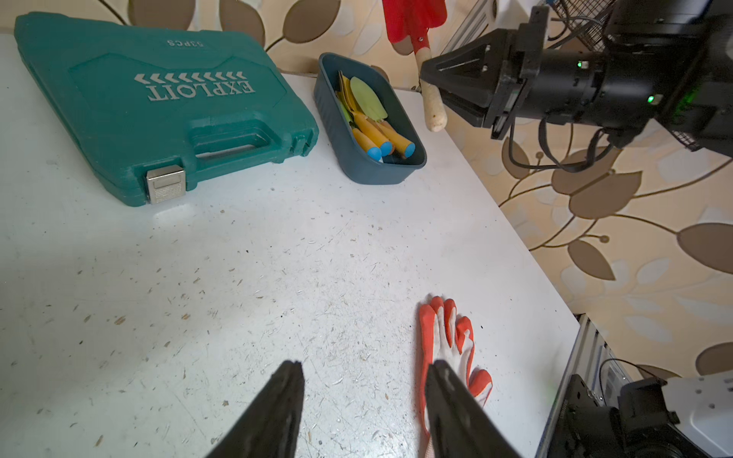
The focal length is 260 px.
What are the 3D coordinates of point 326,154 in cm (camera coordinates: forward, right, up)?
(43.3, -6.5, 11.6)

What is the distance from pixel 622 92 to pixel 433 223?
30.8cm

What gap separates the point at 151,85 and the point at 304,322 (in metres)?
0.29

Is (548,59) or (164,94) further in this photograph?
(164,94)

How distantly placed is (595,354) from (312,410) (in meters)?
0.66

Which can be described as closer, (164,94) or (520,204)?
(164,94)

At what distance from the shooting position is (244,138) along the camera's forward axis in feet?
1.06

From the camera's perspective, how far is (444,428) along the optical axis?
0.08 m

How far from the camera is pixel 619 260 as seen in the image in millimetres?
574

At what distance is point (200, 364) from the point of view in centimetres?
22.6

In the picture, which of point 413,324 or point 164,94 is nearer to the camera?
point 164,94

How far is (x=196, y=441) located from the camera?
203mm

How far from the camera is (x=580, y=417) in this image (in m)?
0.40

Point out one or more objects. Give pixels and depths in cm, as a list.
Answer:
- handle (433, 107): 27.2 cm
- storage box (357, 162): 39.9 cm

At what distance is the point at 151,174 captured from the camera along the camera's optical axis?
233 millimetres

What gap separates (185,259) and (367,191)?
0.28 metres

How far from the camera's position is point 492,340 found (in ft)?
1.40

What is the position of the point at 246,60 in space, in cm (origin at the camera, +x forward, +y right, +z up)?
(35.4, -16.4, 21.8)
